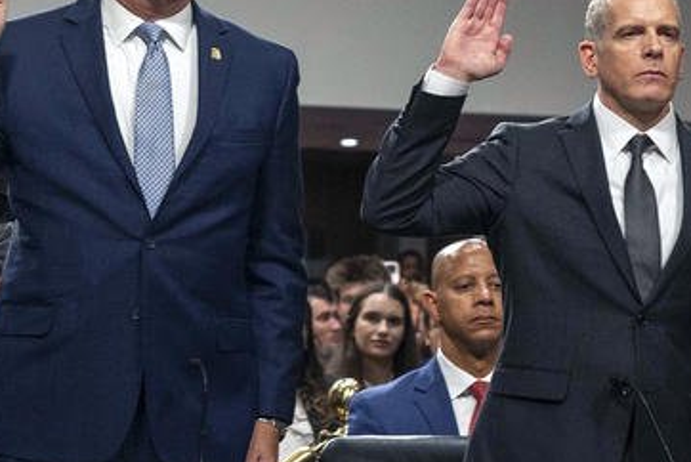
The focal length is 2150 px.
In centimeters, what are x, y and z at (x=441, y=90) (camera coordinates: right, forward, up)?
(15, 341, 22)

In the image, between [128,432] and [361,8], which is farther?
[361,8]

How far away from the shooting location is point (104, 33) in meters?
3.39

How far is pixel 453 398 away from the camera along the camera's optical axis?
511cm

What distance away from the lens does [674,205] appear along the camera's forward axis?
3.50 m

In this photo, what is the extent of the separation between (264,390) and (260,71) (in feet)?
1.66

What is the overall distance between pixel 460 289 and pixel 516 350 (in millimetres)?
1928

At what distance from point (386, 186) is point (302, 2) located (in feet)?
25.7

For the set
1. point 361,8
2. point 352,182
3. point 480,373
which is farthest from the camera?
point 352,182

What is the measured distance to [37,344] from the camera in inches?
127

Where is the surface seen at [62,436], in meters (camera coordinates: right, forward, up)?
(-0.42, 3.21, -0.31)

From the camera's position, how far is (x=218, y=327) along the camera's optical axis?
10.8 feet

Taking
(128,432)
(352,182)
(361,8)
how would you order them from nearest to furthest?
(128,432), (361,8), (352,182)

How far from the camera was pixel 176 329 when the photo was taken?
3.27 metres

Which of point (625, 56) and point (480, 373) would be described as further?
point (480, 373)

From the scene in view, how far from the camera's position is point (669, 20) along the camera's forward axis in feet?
11.6

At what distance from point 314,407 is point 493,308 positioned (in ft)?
4.47

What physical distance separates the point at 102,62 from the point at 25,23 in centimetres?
15

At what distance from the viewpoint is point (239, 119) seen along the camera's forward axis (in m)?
3.34

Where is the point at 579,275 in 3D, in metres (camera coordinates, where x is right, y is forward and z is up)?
(0.37, 3.43, -0.07)

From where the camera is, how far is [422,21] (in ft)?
37.1

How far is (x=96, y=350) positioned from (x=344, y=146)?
10.2 meters
